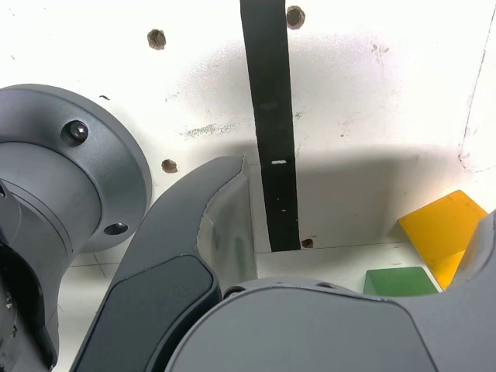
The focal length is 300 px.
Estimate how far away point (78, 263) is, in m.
0.215
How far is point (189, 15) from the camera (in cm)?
13.4
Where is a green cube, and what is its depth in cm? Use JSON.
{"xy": [400, 281], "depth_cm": 20.4}
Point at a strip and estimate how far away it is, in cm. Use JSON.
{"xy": [273, 117], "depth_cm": 15.8}
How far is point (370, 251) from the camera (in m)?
0.207
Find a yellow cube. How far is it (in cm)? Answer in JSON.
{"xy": [442, 228], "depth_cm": 17.2}
